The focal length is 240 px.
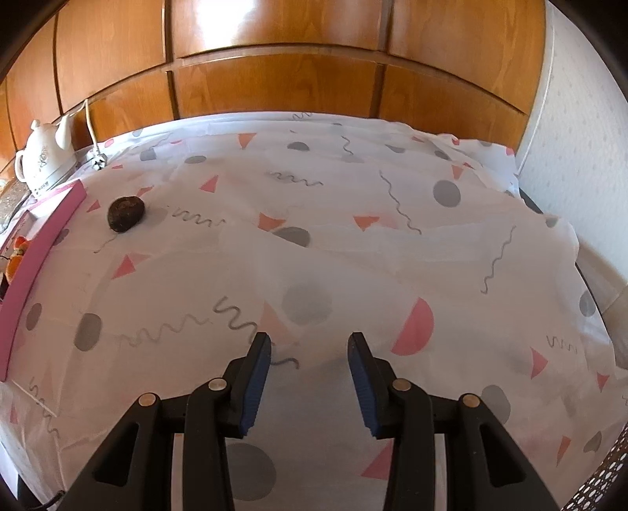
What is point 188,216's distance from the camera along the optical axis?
0.203 m

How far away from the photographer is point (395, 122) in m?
0.364

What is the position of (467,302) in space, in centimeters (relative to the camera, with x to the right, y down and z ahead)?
(12.2, 2.1, 15.5)

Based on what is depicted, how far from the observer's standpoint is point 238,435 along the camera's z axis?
62 mm

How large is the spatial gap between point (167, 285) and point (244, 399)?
0.393ft

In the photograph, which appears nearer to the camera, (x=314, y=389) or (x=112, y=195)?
(x=314, y=389)

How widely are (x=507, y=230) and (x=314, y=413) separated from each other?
23.0 centimetres

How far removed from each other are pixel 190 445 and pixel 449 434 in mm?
83

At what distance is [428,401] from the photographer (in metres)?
0.065

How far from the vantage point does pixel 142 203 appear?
0.196 meters

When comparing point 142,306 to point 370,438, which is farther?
point 142,306

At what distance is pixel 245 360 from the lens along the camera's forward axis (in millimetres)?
94

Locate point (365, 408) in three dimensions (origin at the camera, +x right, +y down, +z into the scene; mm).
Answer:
(21, 49, 77)

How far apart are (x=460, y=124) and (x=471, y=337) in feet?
1.489

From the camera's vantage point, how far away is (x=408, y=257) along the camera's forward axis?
178mm

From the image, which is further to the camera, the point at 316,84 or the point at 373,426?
the point at 316,84

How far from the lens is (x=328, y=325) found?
0.455 ft
